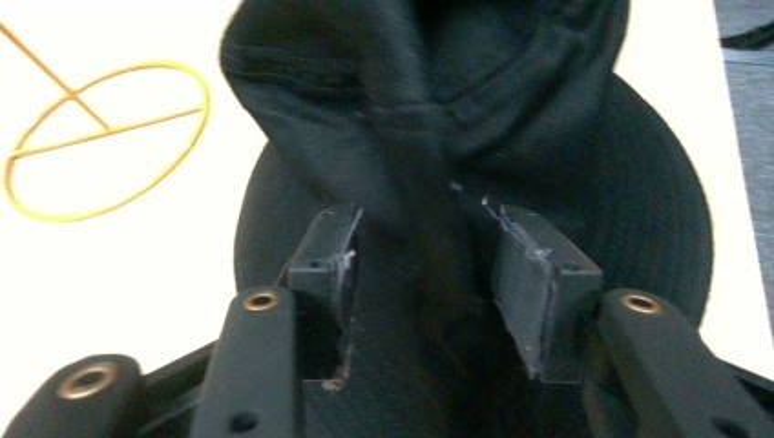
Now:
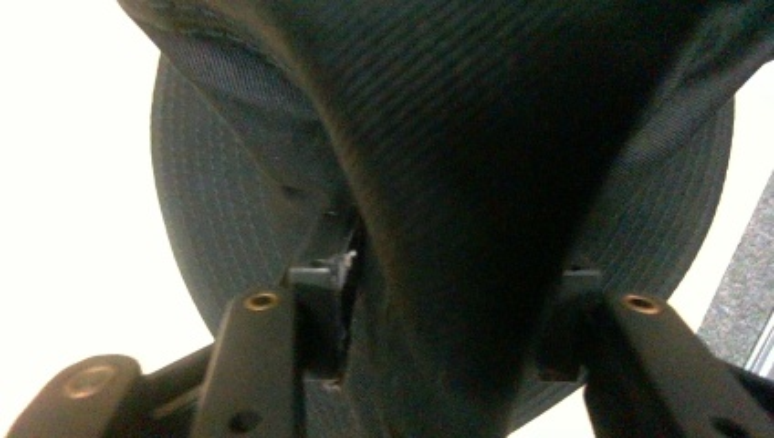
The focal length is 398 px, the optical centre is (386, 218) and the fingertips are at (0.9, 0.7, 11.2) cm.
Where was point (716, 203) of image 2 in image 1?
[707, 212]
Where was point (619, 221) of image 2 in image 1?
[618, 222]
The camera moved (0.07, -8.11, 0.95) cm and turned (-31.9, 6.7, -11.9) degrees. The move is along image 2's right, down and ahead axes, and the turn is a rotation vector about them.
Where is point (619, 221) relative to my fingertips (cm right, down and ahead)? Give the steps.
In image 1: (618, 222)
Lens distortion: small
With the camera's turn undone = (618, 222) rotated by (31.9, -6.7, 11.9) degrees = (601, 36)
Shift in y = 36 − 221 = -185 px
Pixels from centre = 36 − 218 = -182 px
Depth = (focal length × move down − pixels from centre × move ahead) ÷ shift = (398 × (-8.11) − (-182) × 0.95) ÷ (-185) = (-3227.78 − (-172.9)) ÷ (-185) = -3054.88 ÷ (-185) = 16.5 cm
Right of the camera = (x − centre x) × depth ÷ focal length = (619 − 386) × 16.5 ÷ 398 = 9.7 cm
Down from the camera = (y − centre y) × depth ÷ focal length = (221 − 218) × 16.5 ÷ 398 = 0.1 cm
Offset = (right, down, depth) − fingertips = (9.7, 0.1, 16.5) − (0.9, 0.7, 11.2) = (8.8, -0.6, 5.3) cm
Would closing now pinch that exact spot? no
